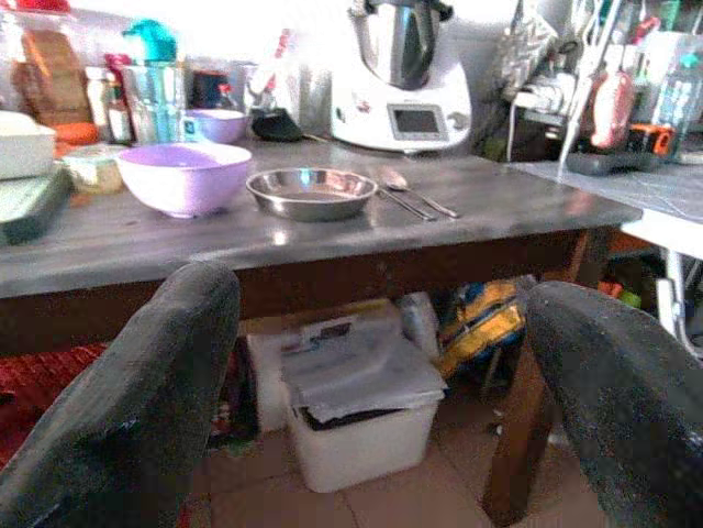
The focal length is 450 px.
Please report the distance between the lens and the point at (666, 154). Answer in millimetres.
1016 millimetres
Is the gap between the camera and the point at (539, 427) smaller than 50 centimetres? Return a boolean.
false
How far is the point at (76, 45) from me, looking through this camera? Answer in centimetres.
87.1 centimetres
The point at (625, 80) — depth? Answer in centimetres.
91.2 centimetres
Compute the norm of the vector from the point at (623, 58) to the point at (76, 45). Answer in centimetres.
119.7 centimetres
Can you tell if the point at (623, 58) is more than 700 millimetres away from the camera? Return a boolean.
true
